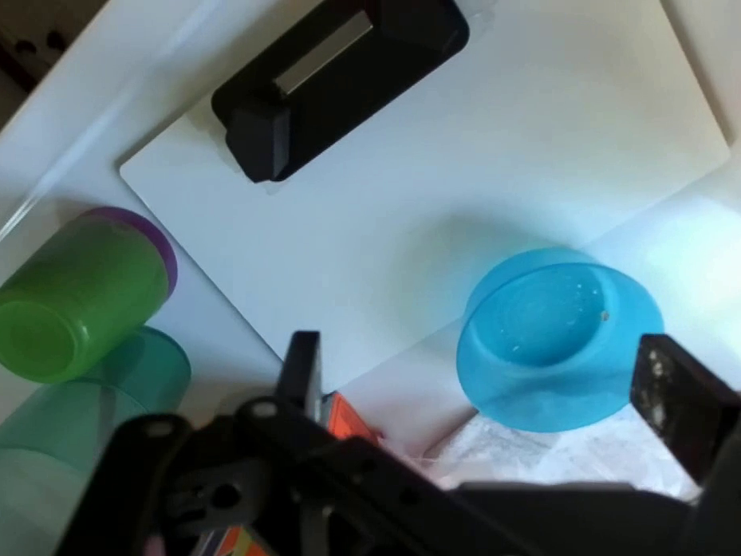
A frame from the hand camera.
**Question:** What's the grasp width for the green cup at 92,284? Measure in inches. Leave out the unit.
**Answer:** 2.6

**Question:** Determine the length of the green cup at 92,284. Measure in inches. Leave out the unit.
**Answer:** 4.6

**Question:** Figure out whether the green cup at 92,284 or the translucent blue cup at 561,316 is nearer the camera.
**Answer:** green cup

